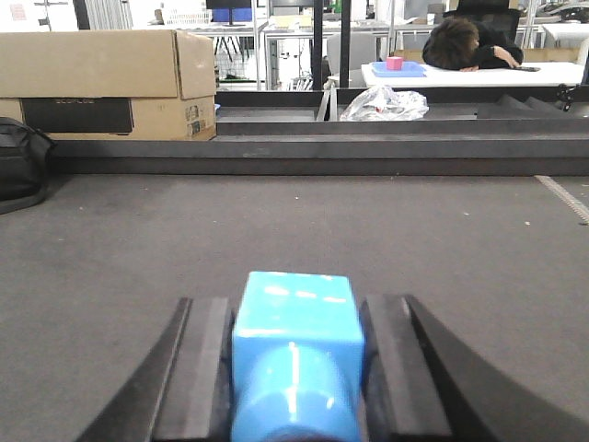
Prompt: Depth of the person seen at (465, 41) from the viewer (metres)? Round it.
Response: About 2.00 metres

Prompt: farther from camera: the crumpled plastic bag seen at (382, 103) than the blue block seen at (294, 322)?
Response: Yes

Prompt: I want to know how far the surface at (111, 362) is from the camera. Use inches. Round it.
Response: About 20 inches

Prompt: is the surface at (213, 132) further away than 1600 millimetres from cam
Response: No

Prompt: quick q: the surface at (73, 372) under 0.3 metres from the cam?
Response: No

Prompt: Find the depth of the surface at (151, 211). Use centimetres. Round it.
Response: About 83 centimetres

